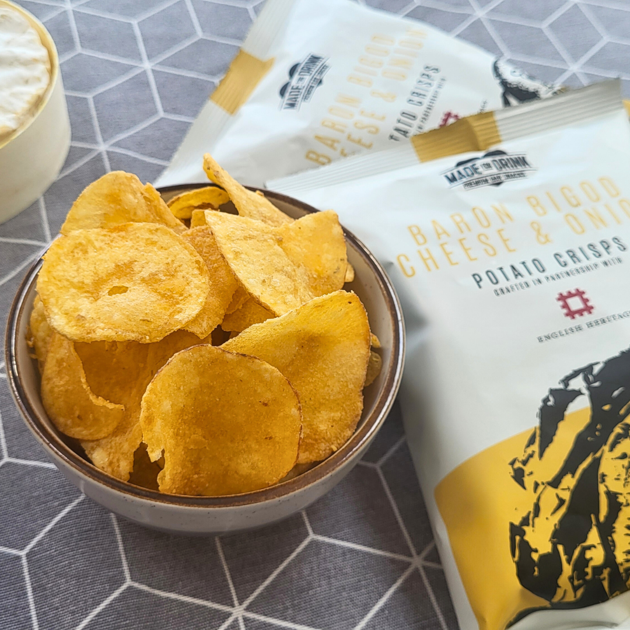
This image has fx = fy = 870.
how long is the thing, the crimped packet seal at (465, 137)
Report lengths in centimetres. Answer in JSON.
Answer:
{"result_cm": 14.9}
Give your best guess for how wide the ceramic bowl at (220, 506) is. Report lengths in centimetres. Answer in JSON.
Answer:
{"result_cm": 10.7}
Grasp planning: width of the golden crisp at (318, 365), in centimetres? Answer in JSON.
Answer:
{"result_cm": 4.6}
